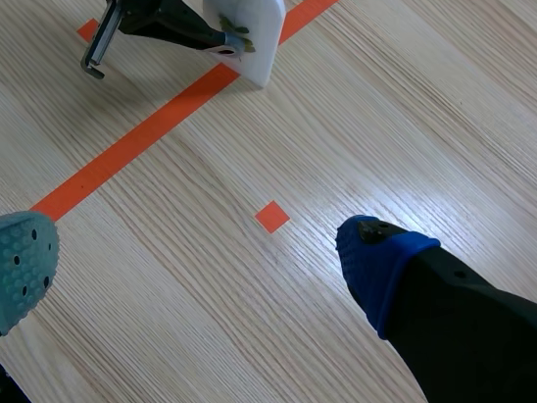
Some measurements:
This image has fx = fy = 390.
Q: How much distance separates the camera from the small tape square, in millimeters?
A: 298mm
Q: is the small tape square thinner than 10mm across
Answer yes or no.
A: no
